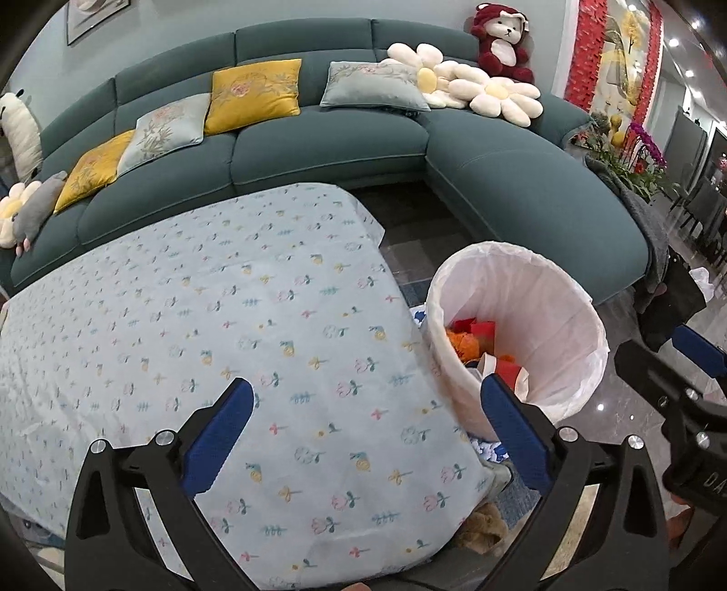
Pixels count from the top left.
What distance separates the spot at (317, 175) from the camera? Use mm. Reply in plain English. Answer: I'd estimate 861 millimeters.
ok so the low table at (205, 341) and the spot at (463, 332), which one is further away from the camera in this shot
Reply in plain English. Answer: The spot at (463, 332).
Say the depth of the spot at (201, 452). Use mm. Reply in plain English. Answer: Around 63 millimeters.
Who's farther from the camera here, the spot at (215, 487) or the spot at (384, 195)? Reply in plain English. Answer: The spot at (384, 195) is the more distant one.
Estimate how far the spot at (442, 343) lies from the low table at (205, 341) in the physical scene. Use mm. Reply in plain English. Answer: 260 millimeters or so.
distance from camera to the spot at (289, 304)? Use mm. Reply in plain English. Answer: I'd say 321 millimeters.
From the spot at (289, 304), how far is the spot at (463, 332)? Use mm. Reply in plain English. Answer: 281 millimeters
